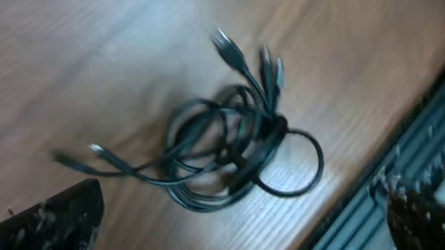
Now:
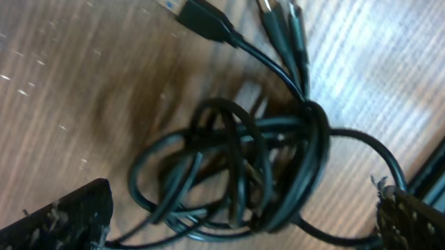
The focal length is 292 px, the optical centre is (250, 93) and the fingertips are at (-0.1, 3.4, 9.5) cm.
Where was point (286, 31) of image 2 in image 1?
[272, 75]
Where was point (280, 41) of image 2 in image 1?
[267, 78]
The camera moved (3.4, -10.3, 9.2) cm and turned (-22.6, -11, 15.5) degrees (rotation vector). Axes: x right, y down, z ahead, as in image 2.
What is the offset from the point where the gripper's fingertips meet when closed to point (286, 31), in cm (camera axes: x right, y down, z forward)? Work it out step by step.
Same point in image 1: (272, 75)
Lens distortion: small
Corrected for the turn = (272, 75) rotated by (22.6, 11, -15.5) degrees = (312, -67)
Disparity in y = -67 − 31 = -98 px
Pixels from centre = -67 − 93 = -160 px
Depth = (focal length × move down − pixels from centre × move ahead) ÷ disparity = (292 × (-10.3) − (-160) × 9.2) ÷ (-98) = (-3007.6 − (-1472)) ÷ (-98) = -1535.6 ÷ (-98) = 15.7 cm
Right of the camera = (x − centre x) × depth ÷ focal length = (286 − 250) × 15.7 ÷ 292 = 1.9 cm
Down from the camera = (y − centre y) × depth ÷ focal length = (31 − 93) × 15.7 ÷ 292 = -3.3 cm
Offset = (right, down, depth) − fingertips = (1.9, -3.3, 15.7) − (-0.1, 3.4, 9.5) = (2.0, -6.7, 6.2) cm
Between the fingers? no
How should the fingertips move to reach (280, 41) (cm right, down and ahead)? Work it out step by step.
Same point in image 1: (267, 78)
Lens distortion: small
Corrected for the turn = (267, 78) rotated by (22.6, 11, -15.5) degrees = (307, -61)
Disparity in y = -61 − 41 = -102 px
Pixels from centre = -61 − 93 = -154 px
Depth = (focal length × move down − pixels from centre × move ahead) ÷ disparity = (292 × (-10.3) − (-154) × 9.2) ÷ (-102) = (-3007.6 − (-1416.8)) ÷ (-102) = -1590.8 ÷ (-102) = 15.6 cm
Right of the camera = (x − centre x) × depth ÷ focal length = (280 − 250) × 15.6 ÷ 292 = 1.6 cm
Down from the camera = (y − centre y) × depth ÷ focal length = (41 − 93) × 15.6 ÷ 292 = -2.8 cm
Offset = (right, down, depth) − fingertips = (1.6, -2.8, 15.6) − (-0.1, 3.4, 9.5) = (1.7, -6.2, 6.1) cm
Between the fingers? no
